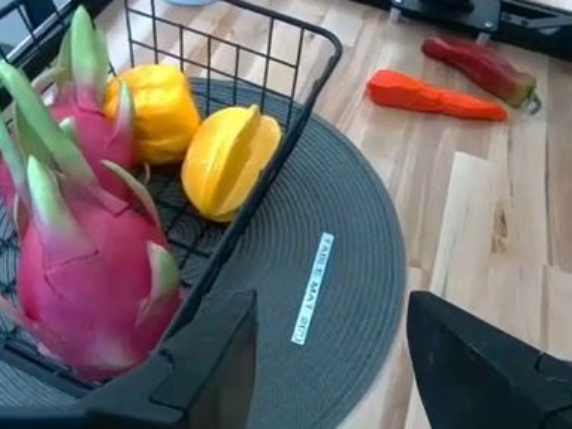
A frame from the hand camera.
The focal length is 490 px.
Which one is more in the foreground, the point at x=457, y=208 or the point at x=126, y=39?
The point at x=457, y=208 is in front.
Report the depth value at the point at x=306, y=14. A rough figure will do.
The camera is 567 millimetres from the point at x=306, y=14.
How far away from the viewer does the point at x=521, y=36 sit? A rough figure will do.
552 millimetres, roughly.
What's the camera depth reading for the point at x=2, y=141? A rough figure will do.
Roughly 274 millimetres from the viewpoint.
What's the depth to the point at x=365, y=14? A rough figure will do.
That's 576 millimetres.
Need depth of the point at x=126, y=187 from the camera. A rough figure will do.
294 millimetres from the camera.
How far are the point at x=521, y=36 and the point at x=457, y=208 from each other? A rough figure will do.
Just about 269 millimetres.
